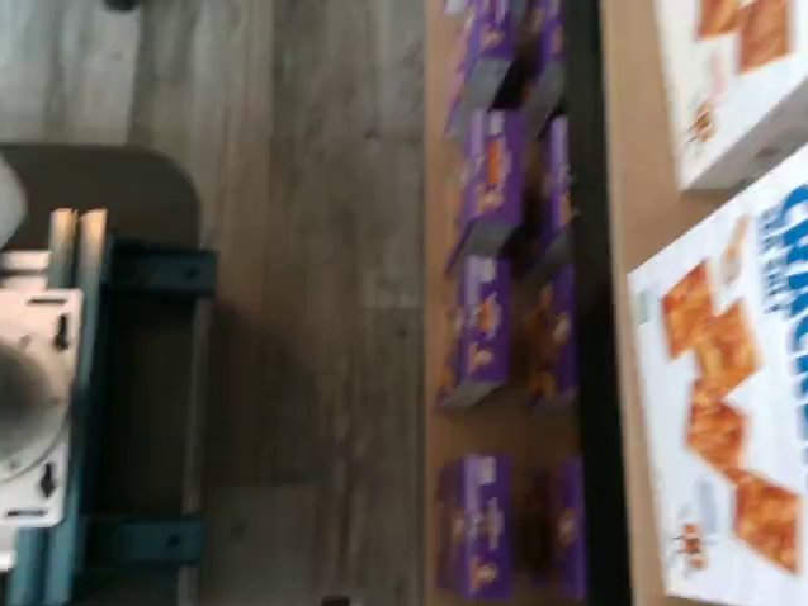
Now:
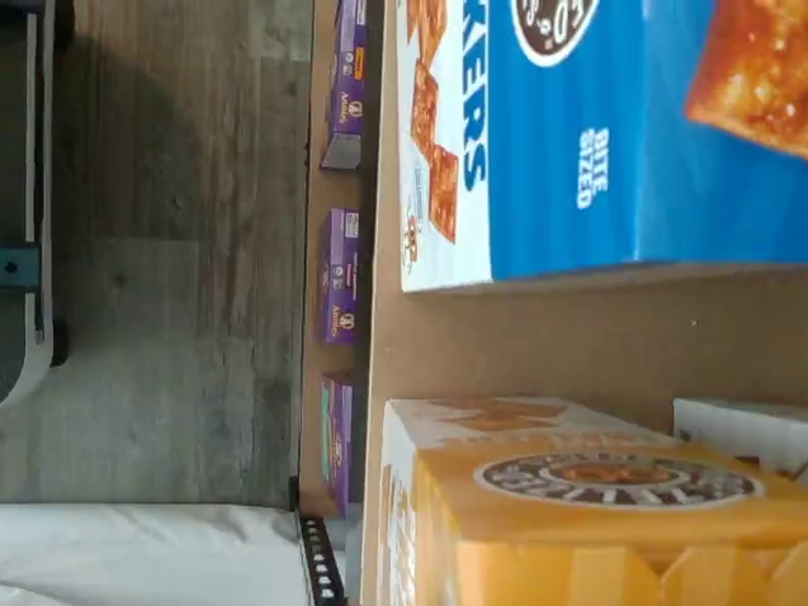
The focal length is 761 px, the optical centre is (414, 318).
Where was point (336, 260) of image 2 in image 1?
[472, 507]
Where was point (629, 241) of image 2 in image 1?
out of view
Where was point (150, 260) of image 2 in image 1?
[268, 507]
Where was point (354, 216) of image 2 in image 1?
[488, 462]
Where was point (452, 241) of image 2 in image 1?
[793, 572]
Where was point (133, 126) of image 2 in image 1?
[256, 377]
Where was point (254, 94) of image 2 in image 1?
[366, 341]
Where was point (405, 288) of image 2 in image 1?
[675, 591]
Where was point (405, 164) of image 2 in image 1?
[669, 468]
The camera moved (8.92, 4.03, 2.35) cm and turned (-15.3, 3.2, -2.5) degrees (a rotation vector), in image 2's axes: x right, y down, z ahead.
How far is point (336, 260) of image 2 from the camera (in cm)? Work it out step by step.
Same point in image 1: (472, 507)
Lens distortion: small
Without the rotation = (472, 507) rotated by (15.3, -3.2, 2.5) degrees = (424, 301)
Shift in x = 424 - 336 = 88 px
Pixels from centre = 424 - 414 = 10 px
Depth = (focal length * move right - pixels from centre * move ahead) / shift = (761 * 8.92 - 10 * 2.35) / 88 = (6788.12 - 23.5) / 88 = 6764.62 / 88 = 76.9 cm
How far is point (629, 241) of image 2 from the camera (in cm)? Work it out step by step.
Same point in image 1: out of view, so can't triangulate
Estimated depth: about 11.8 cm
